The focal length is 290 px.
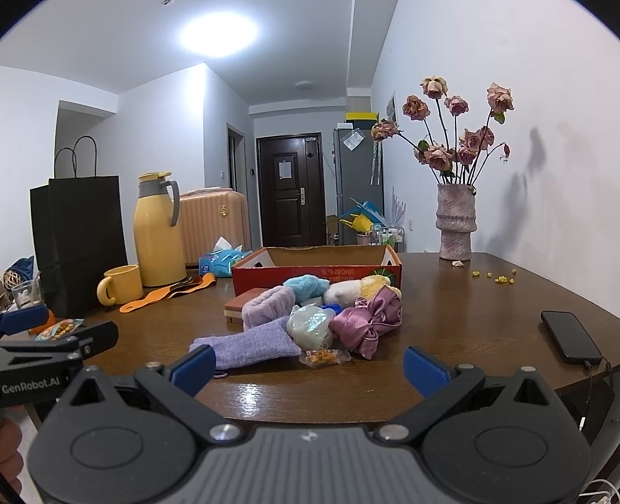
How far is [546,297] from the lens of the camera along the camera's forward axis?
463mm

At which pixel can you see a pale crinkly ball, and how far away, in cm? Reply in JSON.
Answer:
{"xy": [310, 326], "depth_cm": 34.3}

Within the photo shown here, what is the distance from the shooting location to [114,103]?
256.7 cm

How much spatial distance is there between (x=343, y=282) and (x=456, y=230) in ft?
1.66

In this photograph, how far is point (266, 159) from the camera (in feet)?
15.74

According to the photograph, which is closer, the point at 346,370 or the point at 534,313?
the point at 346,370

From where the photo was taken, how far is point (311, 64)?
114.73 inches

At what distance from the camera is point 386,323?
39.4 centimetres

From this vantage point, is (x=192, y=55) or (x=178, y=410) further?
(x=192, y=55)

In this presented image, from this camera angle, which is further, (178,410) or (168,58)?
(168,58)

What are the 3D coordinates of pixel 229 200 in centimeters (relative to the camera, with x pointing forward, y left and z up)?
(82.6, 24.9, 24.1)

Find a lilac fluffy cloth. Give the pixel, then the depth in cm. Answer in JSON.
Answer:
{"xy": [268, 309], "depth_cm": 40.2}

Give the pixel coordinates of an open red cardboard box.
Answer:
(317, 271)

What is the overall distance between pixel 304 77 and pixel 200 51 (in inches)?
62.37

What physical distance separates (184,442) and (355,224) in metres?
3.04

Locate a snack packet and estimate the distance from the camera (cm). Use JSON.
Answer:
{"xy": [323, 356], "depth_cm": 33.0}

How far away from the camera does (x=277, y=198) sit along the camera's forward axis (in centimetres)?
497.8

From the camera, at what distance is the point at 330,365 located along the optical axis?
13.13 inches

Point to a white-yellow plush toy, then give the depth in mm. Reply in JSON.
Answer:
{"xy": [357, 289], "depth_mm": 471}

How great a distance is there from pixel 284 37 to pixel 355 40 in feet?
2.46

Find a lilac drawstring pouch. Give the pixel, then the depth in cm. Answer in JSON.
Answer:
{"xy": [252, 344], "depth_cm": 32.9}

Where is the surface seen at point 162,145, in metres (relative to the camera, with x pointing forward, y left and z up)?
(2.726, 1.715, 1.545)

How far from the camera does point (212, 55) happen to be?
234.5 cm
